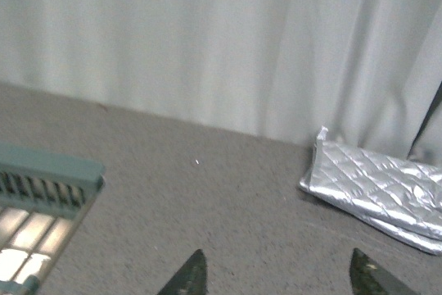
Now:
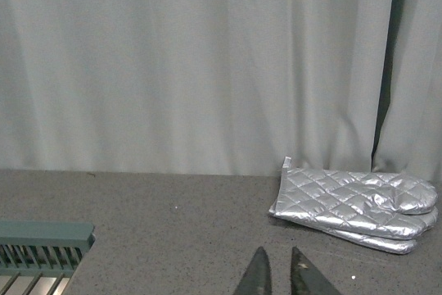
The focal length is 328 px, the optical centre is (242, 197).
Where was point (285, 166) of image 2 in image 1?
[320, 137]
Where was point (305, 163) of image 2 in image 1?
[340, 137]
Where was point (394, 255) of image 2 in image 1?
[427, 254]
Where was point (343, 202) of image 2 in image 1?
[382, 189]
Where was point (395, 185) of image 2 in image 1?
[436, 180]
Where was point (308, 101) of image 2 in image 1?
[364, 69]
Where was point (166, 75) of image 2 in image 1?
[212, 5]
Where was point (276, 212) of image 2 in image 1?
[310, 187]
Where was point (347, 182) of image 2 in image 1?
[385, 167]
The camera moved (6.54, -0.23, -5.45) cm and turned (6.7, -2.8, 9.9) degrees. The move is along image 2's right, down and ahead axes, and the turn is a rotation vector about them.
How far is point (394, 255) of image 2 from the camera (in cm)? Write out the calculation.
Same point in image 1: (427, 254)
Lens distortion: small
Corrected for the turn = (427, 254) rotated by (-6.7, 2.8, -9.9) degrees = (464, 260)
Shift in x = 464 - 394 = 70 px
Pixels from centre = 464 - 242 = 222 px
Depth = (focal length * move right - pixels from centre * move ahead) / shift = (328 * 6.54 - 222 * (-5.45)) / 70 = (2145.12 - (-1209.9)) / 70 = 3355.02 / 70 = 47.9 cm
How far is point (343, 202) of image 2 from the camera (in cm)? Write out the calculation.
Same point in image 1: (382, 189)
Lens distortion: small
Corrected for the turn = (382, 189) rotated by (-6.7, 2.8, -9.9) degrees = (401, 202)
Shift in x = 401 - 343 = 58 px
Pixels from centre = 401 - 242 = 159 px
Depth = (focal length * move right - pixels from centre * move ahead) / shift = (328 * 6.54 - 159 * (-5.45)) / 58 = (2145.12 - (-866.55)) / 58 = 3011.67 / 58 = 51.9 cm
